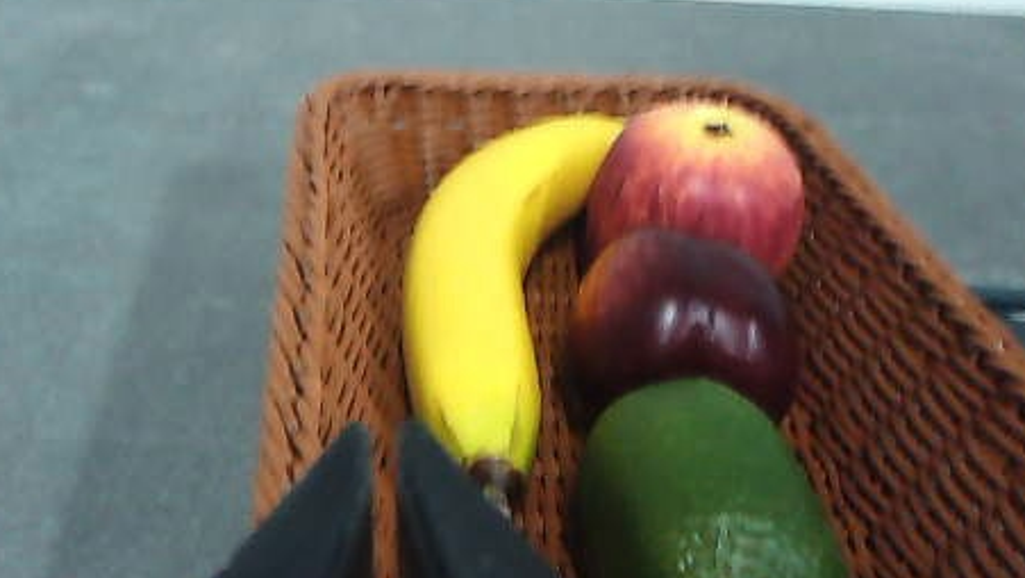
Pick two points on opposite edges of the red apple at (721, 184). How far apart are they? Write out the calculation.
True size ≈ 6.6 cm
Endpoints: (601, 170), (804, 195)
Size in pixels = √((804 - 601)² + (195 - 170)²) = 205 px
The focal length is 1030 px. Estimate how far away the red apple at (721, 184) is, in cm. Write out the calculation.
Depth = focal length × true size / size in pixels = 1030 × 6.6 / 205 = 33.2 cm
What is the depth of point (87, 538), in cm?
28.3
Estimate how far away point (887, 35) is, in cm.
68.4
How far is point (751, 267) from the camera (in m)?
0.296
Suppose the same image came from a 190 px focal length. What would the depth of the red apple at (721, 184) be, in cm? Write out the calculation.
Depth = focal length × true size / size in pixels = 190 × 6.6 / 205 = 6.1 cm
